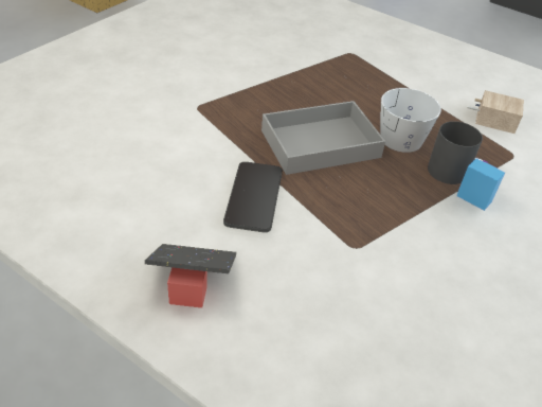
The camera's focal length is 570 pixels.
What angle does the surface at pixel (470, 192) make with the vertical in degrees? 0
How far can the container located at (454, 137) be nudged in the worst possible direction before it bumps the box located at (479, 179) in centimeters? 1
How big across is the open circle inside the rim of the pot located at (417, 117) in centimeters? 10
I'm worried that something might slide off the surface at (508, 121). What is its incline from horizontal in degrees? 90
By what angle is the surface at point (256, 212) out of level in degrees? 0
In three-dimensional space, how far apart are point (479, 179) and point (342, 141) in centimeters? 26
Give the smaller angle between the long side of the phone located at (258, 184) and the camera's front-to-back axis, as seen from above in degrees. 4
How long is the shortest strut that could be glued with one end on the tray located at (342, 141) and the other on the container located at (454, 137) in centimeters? 8
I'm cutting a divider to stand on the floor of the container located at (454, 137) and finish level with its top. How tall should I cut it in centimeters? 8
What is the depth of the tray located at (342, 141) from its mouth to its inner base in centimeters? 3
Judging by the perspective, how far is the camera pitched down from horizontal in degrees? 43
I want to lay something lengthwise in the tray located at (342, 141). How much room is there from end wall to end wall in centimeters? 18
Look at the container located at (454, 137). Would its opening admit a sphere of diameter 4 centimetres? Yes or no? Yes
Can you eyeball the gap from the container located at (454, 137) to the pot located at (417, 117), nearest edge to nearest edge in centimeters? 2
